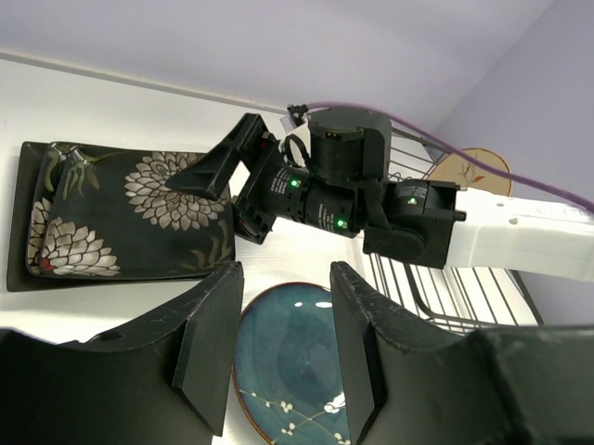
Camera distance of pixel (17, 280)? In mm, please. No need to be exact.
350 mm
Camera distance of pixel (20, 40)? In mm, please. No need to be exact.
531 mm
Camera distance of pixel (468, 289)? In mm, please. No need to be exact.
695 mm
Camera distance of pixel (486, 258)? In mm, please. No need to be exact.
311 mm
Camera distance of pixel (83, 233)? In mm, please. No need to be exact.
382 mm
